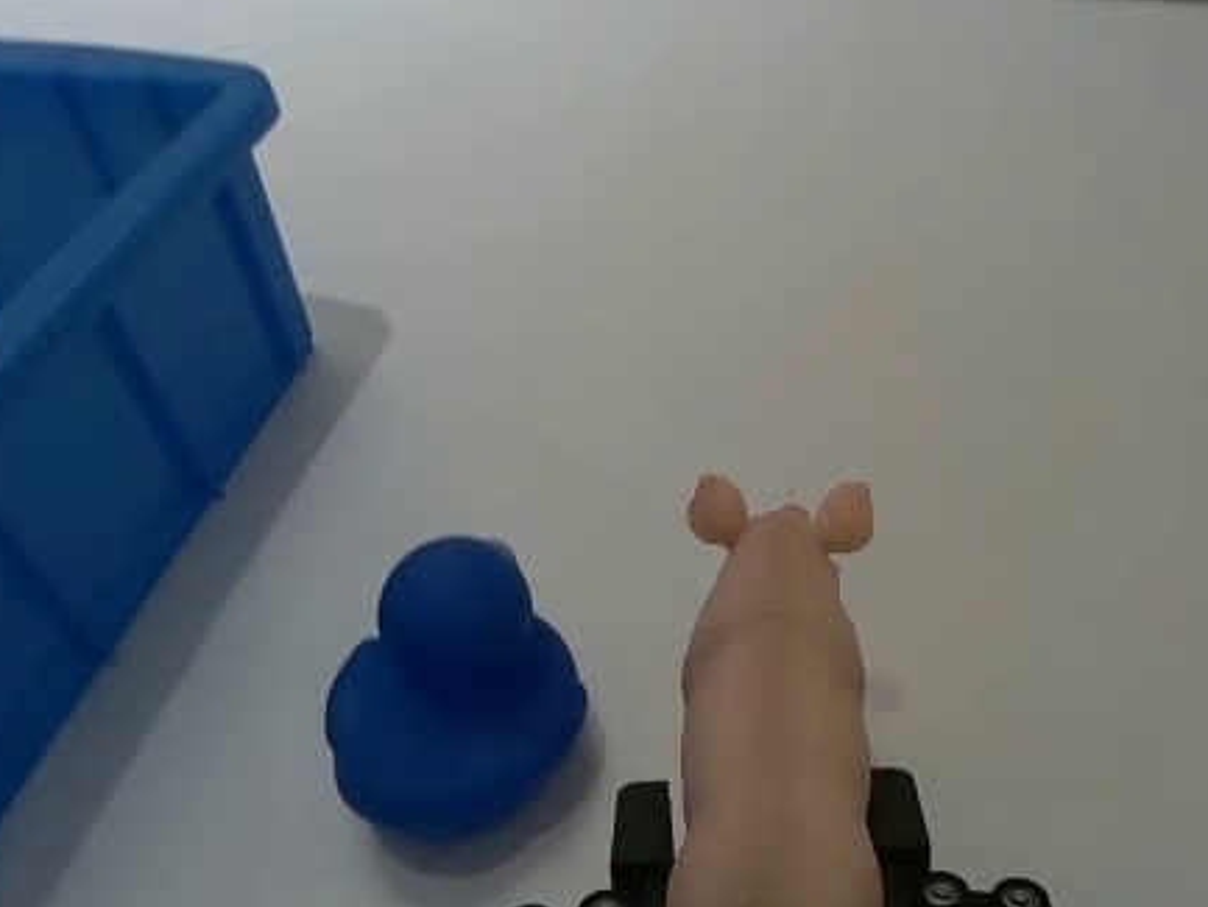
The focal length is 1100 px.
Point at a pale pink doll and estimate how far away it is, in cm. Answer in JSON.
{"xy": [768, 732], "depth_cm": 15.5}
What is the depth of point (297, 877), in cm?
19.2
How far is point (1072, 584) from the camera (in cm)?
23.7
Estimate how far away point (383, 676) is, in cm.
18.7
